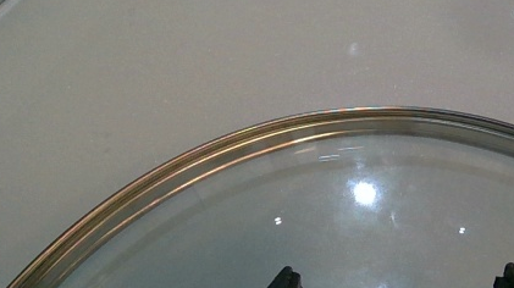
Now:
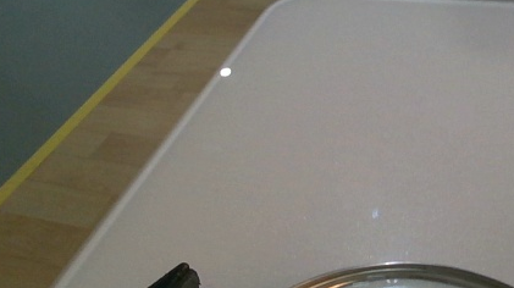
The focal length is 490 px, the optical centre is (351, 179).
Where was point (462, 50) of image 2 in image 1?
out of view
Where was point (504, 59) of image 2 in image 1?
out of view
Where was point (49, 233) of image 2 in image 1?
out of view
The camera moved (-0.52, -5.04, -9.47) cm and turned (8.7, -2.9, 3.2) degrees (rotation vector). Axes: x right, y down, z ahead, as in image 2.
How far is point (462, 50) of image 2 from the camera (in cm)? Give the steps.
In image 1: out of view, so can't triangulate
Depth ≈ 45.6 cm
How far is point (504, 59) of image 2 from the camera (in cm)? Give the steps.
In image 1: out of view, so can't triangulate
Depth ≈ 44.1 cm
